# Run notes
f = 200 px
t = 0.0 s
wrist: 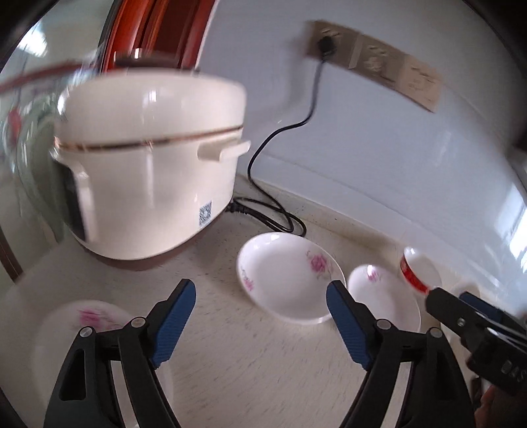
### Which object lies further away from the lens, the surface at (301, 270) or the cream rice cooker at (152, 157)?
the surface at (301, 270)

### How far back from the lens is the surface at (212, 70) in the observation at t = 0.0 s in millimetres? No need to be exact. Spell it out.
three hundred eleven millimetres

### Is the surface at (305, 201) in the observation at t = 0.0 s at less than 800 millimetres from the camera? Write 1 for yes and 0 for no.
1

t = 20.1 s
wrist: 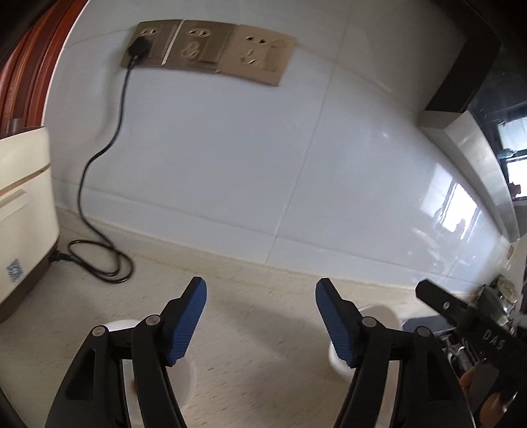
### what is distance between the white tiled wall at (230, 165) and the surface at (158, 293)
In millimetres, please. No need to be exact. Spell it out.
two hundred eight millimetres

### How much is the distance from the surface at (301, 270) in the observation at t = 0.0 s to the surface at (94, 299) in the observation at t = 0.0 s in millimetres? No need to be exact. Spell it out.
two hundred fifty-four millimetres

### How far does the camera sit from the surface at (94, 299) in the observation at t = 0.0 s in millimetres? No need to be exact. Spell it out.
one hundred forty-five millimetres

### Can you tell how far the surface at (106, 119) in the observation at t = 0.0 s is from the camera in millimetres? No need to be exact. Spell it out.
ninety-one millimetres

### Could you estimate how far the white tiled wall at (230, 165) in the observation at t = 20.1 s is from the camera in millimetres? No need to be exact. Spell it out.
two hundred sixty-four millimetres

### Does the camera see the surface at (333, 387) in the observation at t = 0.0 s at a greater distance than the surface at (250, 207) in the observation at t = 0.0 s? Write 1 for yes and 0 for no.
0

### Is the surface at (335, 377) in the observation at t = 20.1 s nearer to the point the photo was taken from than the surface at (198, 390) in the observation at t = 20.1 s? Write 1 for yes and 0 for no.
0

